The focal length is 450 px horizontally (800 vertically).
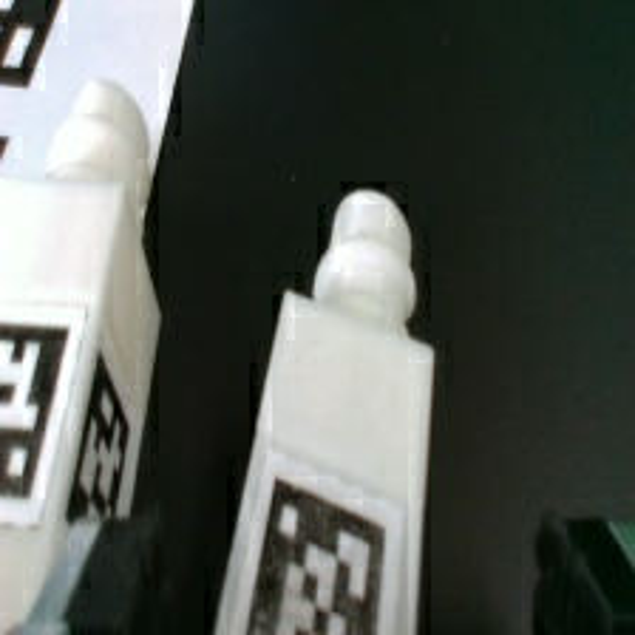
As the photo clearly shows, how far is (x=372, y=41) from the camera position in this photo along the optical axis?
0.557 feet

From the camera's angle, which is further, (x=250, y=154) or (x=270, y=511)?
(x=250, y=154)

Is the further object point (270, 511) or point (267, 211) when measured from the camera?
point (267, 211)

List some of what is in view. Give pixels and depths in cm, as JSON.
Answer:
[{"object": "black table", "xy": [511, 228], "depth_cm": 14.1}]

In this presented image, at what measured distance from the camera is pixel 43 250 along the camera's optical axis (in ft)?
0.304

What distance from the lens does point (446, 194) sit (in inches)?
5.71

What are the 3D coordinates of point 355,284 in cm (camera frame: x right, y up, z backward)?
(0.8, 0.3, -10.0)

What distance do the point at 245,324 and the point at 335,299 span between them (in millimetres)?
36

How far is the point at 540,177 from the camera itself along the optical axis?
0.489 ft

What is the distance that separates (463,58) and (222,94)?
8.9cm

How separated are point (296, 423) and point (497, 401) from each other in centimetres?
6.5

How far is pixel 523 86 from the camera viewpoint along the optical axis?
164 mm

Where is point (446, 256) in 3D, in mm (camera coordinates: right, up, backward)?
(38, 10, -136)

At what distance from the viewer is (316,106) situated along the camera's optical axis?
157mm

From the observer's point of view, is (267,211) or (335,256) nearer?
(335,256)

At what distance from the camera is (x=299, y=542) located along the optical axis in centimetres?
7.4

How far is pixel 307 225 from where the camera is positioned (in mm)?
139

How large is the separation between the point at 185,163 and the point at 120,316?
2.21 inches
